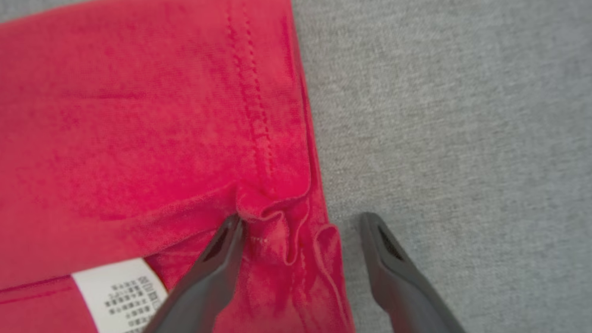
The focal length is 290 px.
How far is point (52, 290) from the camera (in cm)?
9.7
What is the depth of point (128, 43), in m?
0.088
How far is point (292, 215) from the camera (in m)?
0.093
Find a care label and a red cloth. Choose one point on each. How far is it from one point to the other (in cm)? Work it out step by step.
Care label: at (122, 289), depth ≈ 9.2 cm
Red cloth: at (112, 119), depth ≈ 9.2 cm
Offset across the image ≈ 5.4 cm
Depth offset = 9.2 − 9.2 = 0.0 cm
Distance = √(offset across the image² + depth offset²) = √(5.4² + 0.0²) = 5.4 cm
